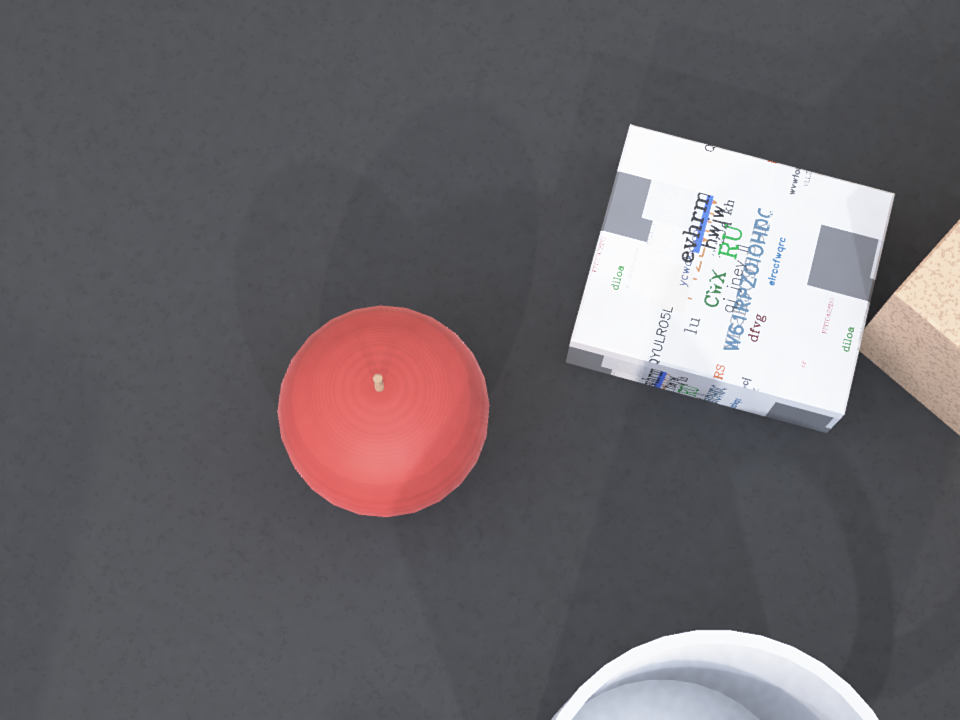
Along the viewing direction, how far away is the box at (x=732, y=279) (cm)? 51 cm
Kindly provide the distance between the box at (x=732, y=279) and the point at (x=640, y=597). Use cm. 10 cm
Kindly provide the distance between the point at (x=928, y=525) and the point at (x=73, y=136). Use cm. 29 cm
